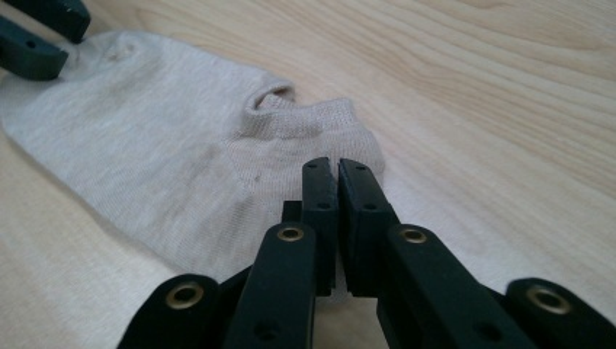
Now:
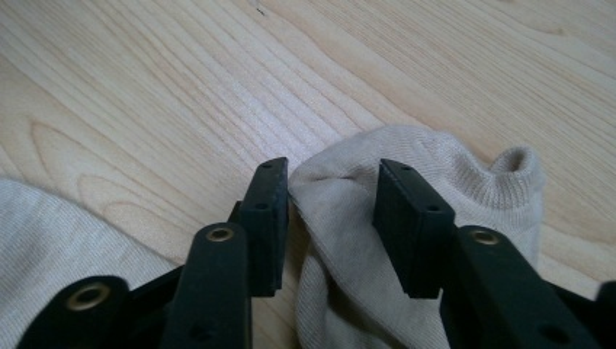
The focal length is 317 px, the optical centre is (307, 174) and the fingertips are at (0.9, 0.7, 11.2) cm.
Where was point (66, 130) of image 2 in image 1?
[160, 11]
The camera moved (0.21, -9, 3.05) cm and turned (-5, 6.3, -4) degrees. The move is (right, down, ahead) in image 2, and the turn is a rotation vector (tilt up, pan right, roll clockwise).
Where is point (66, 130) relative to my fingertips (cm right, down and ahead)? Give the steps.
In image 1: (160, 11)
Lens distortion: small
Without the rotation = (160, 11) rotated by (5, -6.3, 4) degrees = (120, -50)
Parallax in y = -50 − 130 = -180 px
Pixels from centre = -50 − 174 = -224 px
Depth = (focal length × move down − pixels from centre × move ahead) ÷ parallax = (317 × (-9) − (-224) × 3.05) ÷ (-180) = (-2853 − (-683.2)) ÷ (-180) = -2169.8 ÷ (-180) = 12.1 cm
Right of the camera = (x − centre x) × depth ÷ focal length = (66 − 307) × 12.1 ÷ 317 = -9.2 cm
Down from the camera = (y − centre y) × depth ÷ focal length = (130 − 174) × 12.1 ÷ 317 = -1.7 cm
From the fingertips = (right, down, depth) − fingertips = (-9.2, -1.7, 12.1) − (0.9, 0.7, 11.2) = (-10.1, -2.4, 0.9) cm
Between the fingers? no
